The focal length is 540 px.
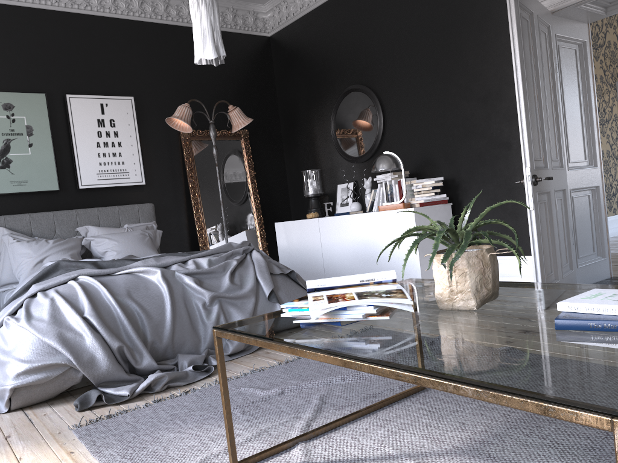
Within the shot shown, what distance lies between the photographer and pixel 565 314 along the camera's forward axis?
55.9 inches

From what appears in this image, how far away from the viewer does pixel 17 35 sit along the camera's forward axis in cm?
570

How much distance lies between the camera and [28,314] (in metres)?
3.36

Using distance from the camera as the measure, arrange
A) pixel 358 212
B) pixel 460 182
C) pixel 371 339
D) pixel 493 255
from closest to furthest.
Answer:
1. pixel 371 339
2. pixel 493 255
3. pixel 460 182
4. pixel 358 212

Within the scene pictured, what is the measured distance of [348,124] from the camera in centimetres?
652

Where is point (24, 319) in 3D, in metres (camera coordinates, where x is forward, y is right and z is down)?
(3.30, -1.75, 0.48)

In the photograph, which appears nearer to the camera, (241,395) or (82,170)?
(241,395)

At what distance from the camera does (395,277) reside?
74.4 inches

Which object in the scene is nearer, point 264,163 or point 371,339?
point 371,339

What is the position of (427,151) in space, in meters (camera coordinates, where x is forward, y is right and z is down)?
(5.64, 1.25, -0.96)

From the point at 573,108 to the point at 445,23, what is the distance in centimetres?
148

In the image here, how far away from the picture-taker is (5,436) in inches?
108

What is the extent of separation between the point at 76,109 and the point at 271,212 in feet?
9.25

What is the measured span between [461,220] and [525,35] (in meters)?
2.72

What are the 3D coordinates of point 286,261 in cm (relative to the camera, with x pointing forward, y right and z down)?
(685, -29, 25)

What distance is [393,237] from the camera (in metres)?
5.29

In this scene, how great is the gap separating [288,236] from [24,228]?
2942 mm

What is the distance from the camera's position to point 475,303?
172 cm

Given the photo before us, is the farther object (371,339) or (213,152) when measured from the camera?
(213,152)

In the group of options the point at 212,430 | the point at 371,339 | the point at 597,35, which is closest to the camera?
the point at 371,339

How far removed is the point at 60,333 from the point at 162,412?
935 mm

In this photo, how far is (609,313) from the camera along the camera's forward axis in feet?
4.45

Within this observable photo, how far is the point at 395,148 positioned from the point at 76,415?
4300 millimetres
